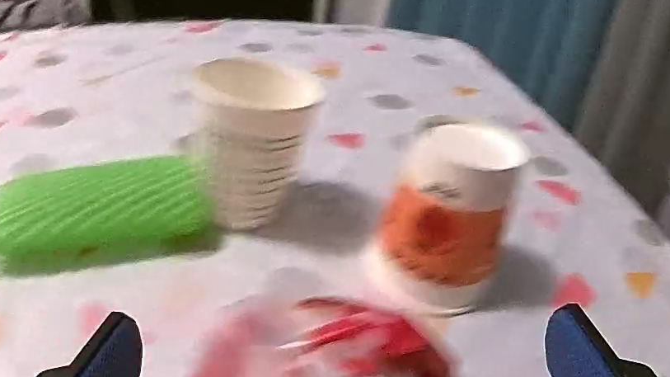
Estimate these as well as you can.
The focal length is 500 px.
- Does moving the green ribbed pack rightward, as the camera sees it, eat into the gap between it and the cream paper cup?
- yes
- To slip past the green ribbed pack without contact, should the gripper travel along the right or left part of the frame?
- right
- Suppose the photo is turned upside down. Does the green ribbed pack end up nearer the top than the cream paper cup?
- yes
